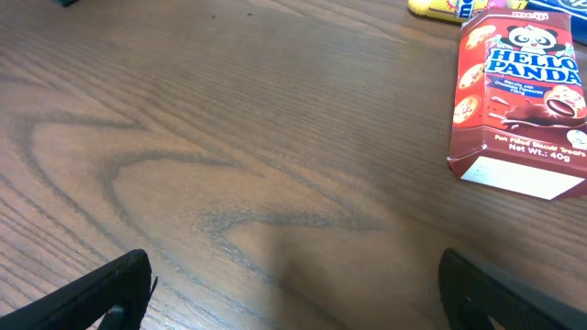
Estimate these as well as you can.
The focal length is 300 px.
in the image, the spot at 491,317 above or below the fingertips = below
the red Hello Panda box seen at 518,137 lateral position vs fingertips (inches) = right by 5
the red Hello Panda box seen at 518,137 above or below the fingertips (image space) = above
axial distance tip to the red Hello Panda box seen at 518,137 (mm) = 92
